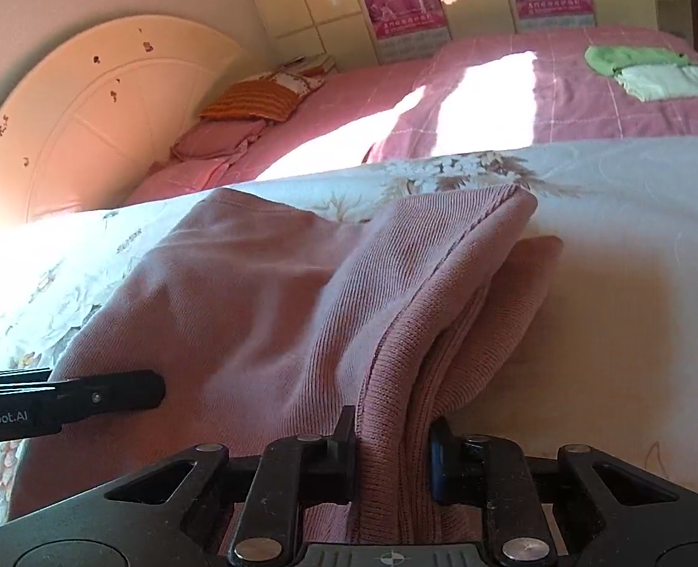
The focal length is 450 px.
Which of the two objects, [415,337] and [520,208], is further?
[520,208]

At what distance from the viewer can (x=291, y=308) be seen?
0.194 m

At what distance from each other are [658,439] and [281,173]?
1171 millimetres

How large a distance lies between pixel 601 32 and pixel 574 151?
155.0 cm

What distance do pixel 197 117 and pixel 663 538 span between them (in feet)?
6.840

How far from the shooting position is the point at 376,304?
15.6 cm

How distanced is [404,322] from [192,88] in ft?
6.606

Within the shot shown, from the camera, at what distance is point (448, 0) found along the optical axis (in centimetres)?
193.6

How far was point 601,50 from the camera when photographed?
3.600ft

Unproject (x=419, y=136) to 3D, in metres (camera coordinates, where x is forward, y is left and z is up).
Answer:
(0.982, -0.152, 0.331)

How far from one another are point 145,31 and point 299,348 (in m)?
1.898

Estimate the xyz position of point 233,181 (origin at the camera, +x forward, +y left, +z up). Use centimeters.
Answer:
(134.0, 35.6, 31.2)

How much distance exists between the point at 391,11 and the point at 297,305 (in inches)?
93.16

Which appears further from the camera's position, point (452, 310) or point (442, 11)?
point (442, 11)

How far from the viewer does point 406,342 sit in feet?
0.416

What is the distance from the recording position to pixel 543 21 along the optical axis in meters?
1.842

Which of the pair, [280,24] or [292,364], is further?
[280,24]

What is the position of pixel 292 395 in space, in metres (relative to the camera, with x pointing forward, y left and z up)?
(0.159, 0.020, -0.040)

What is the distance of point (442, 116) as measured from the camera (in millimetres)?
1035

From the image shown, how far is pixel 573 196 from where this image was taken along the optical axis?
26.0 cm

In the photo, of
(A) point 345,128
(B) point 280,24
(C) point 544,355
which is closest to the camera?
(C) point 544,355

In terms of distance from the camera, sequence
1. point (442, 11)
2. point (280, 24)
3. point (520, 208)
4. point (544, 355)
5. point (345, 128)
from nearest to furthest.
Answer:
point (520, 208) < point (544, 355) < point (345, 128) < point (442, 11) < point (280, 24)

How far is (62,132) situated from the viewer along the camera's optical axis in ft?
4.095
